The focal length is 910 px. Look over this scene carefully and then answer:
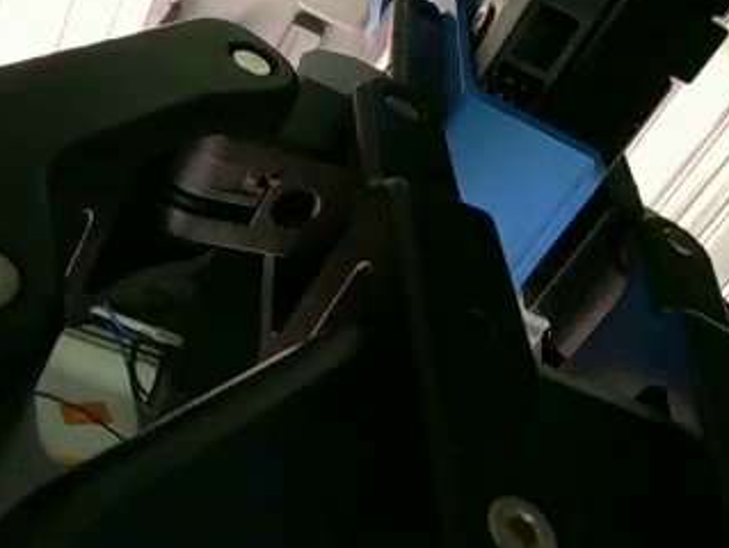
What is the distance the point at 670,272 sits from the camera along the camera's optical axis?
119 millimetres

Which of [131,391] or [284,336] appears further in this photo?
[131,391]

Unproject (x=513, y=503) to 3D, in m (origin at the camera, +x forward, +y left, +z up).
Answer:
(0.072, -0.012, -0.018)

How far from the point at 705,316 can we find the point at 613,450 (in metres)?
0.04

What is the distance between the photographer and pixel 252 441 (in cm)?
7.4

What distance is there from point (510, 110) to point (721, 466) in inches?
2.49

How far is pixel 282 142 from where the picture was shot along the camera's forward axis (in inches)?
4.37

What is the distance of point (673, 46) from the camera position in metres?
0.12

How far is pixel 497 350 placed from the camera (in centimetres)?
8.4

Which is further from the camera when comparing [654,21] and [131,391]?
[131,391]

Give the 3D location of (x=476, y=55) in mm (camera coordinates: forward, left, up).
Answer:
(140, -18, 35)

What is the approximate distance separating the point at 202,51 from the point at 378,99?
23 millimetres

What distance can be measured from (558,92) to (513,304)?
5.4 centimetres

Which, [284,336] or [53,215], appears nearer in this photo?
[53,215]

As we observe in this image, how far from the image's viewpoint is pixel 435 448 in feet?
0.24

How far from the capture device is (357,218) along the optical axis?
0.10m

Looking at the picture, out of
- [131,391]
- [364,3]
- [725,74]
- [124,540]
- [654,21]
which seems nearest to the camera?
[124,540]

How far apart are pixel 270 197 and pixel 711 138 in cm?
46.7

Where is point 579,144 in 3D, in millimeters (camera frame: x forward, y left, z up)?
(133, -32, 19)

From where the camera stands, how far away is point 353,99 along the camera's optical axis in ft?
0.39

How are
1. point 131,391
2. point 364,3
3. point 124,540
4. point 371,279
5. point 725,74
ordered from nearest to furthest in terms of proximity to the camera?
point 124,540 → point 371,279 → point 364,3 → point 725,74 → point 131,391

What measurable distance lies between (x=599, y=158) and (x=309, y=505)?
0.266ft

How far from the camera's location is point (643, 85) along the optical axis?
12.9 centimetres
